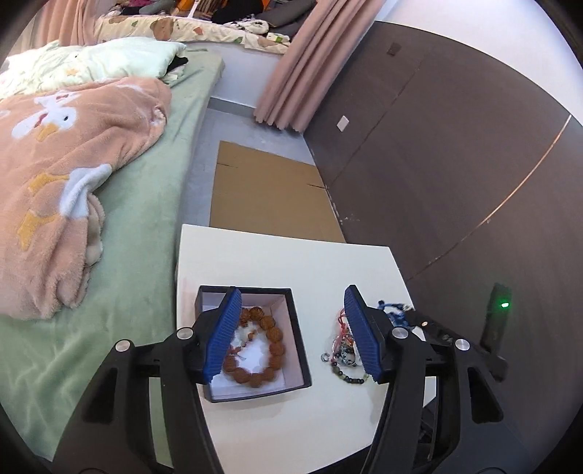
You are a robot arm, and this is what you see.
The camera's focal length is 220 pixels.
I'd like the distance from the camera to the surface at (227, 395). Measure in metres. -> about 0.187 m
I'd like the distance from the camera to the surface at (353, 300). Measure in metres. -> about 0.104 m
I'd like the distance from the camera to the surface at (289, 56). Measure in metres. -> about 1.127 m
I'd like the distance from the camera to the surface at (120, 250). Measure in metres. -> about 0.235 m
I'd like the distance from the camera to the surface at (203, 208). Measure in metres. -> about 0.902 m
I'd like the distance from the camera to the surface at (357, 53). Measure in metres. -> about 1.181 m
